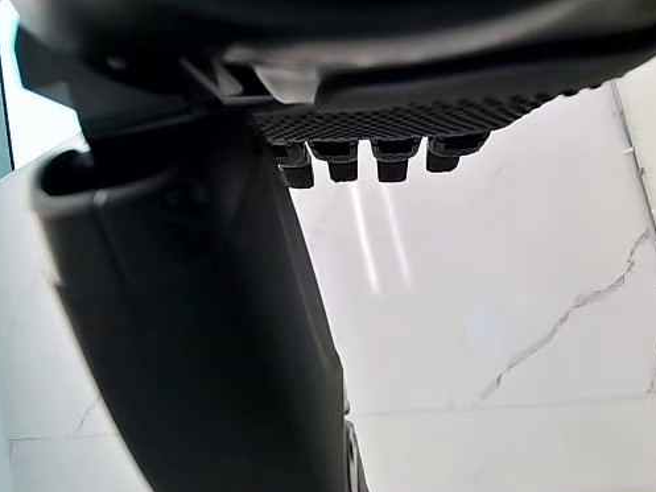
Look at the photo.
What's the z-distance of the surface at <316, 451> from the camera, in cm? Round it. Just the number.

7

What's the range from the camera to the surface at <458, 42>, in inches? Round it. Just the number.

2

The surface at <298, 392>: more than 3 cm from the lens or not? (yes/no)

yes

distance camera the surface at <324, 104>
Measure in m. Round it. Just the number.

0.07

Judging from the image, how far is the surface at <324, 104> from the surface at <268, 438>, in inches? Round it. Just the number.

2

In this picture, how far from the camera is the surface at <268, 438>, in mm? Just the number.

61

